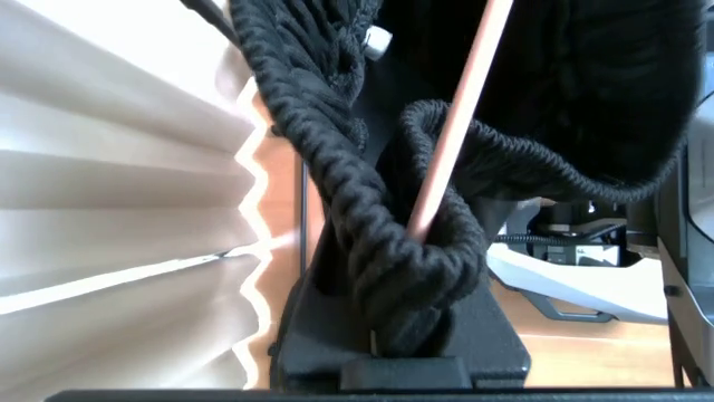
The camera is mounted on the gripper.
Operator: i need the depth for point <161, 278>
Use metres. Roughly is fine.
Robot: 0.79 m from the camera.
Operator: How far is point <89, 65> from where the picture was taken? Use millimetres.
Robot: It's roughly 617 mm from the lens.
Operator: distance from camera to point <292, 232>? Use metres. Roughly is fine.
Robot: Approximately 1.27 m.
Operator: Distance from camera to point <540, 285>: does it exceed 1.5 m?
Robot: no
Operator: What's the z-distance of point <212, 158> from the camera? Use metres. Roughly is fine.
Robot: Estimated at 1.07 m.
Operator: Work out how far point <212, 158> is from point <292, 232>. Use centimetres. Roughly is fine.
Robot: approx 37 cm
